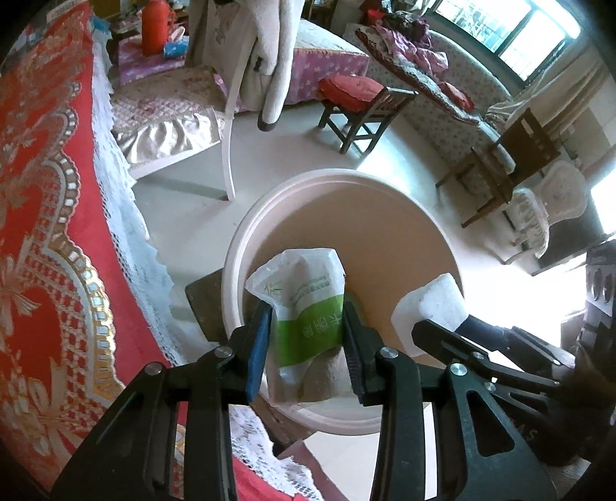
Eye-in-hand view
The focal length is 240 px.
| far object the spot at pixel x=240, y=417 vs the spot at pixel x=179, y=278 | the spot at pixel x=179, y=278 |
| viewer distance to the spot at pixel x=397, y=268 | 33.2 cm |
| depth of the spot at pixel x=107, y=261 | 12.3 cm |
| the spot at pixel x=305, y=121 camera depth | 129.6 cm |
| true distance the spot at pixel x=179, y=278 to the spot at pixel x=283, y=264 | 83.1 cm |
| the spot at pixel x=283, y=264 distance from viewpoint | 12.1 cm |
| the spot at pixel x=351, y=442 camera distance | 71.3 cm |
